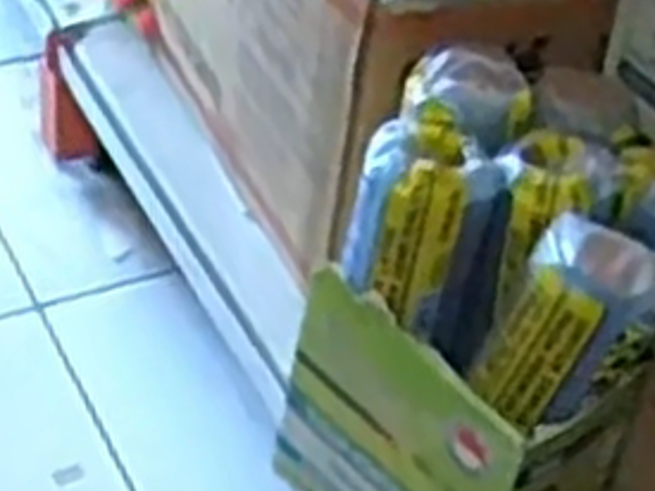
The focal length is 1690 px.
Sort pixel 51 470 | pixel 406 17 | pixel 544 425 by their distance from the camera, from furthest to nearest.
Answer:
1. pixel 51 470
2. pixel 406 17
3. pixel 544 425

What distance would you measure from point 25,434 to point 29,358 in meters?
0.072

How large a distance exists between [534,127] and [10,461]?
0.464m

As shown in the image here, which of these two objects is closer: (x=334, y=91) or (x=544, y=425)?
(x=544, y=425)

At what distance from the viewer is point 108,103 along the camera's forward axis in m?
1.217

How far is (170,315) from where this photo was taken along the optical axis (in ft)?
4.022

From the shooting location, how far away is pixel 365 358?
0.883 meters

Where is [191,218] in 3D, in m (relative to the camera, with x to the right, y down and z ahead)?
(-0.092, -0.019, 1.141)

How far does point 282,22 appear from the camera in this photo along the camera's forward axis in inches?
40.38

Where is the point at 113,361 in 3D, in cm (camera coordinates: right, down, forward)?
(-15.4, 8.3, 120.7)

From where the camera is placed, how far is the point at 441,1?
3.069 feet

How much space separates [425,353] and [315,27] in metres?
0.230

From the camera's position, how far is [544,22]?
974mm

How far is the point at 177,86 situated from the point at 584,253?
48.4 cm

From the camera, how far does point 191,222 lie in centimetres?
113.7

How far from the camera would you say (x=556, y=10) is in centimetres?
97.5

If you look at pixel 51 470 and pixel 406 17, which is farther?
pixel 51 470

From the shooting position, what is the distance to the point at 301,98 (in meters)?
1.026

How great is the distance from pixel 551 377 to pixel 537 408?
0.061ft

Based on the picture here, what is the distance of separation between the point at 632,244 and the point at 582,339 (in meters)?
0.056

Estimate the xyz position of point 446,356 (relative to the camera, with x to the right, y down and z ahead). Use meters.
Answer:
(0.061, 0.056, 0.862)

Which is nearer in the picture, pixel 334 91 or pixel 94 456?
pixel 334 91

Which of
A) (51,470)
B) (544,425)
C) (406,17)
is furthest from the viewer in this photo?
(51,470)
